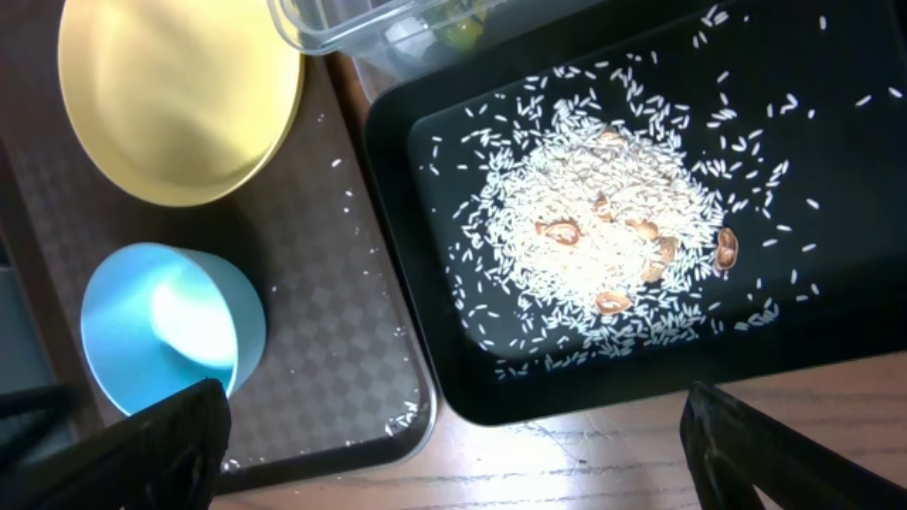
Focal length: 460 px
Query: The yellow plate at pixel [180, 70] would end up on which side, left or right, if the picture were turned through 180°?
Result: Right.
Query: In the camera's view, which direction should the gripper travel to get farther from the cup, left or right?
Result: Right.
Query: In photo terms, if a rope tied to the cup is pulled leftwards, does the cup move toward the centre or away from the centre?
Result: Away from the centre.
